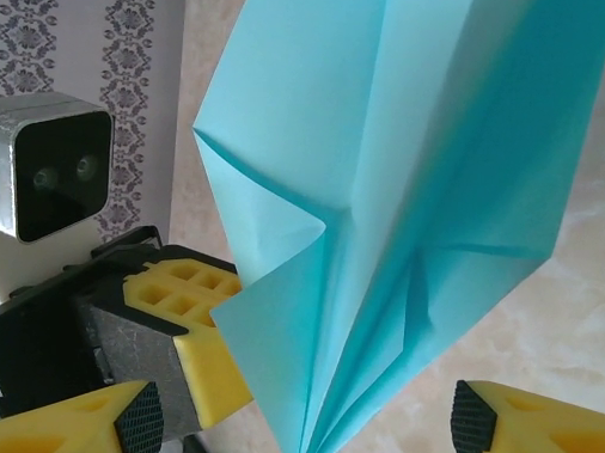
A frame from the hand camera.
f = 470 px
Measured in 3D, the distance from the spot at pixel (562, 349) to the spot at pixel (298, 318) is 13 cm.
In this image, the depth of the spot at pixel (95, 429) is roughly 7 cm.
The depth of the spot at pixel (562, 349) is 20 cm.
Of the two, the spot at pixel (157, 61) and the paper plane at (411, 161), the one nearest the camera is the paper plane at (411, 161).
